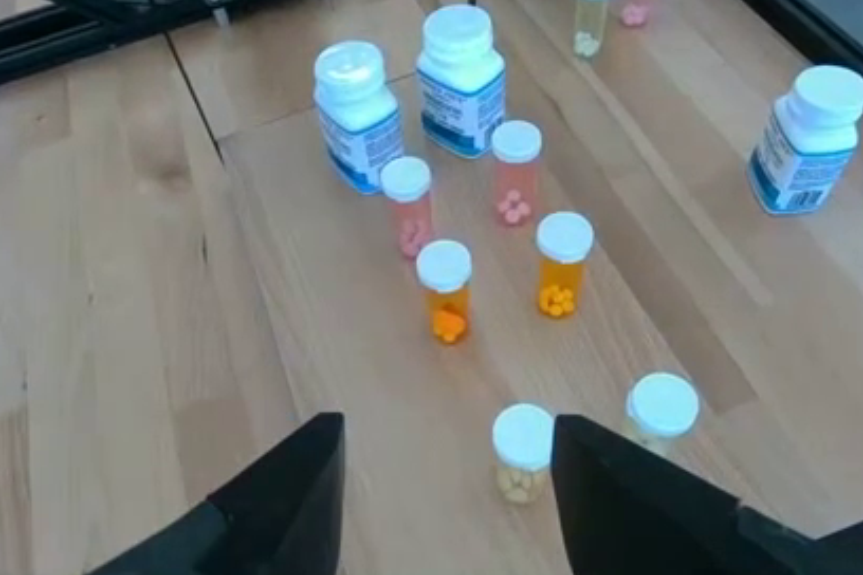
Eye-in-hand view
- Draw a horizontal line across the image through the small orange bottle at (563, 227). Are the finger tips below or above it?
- The finger tips appear below the small orange bottle at (563, 227) in the image.
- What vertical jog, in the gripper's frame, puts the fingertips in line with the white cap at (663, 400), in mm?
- It's 68 mm down.
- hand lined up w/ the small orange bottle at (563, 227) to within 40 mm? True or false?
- False
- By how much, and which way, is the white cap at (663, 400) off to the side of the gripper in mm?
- 104 mm to the right, approximately.
